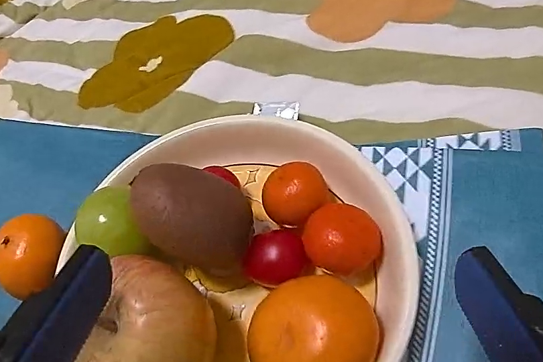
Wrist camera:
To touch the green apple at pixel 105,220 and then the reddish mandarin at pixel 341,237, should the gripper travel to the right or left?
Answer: right
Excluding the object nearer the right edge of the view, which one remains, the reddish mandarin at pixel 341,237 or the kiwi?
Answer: the kiwi
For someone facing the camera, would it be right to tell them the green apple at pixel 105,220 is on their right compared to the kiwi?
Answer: yes
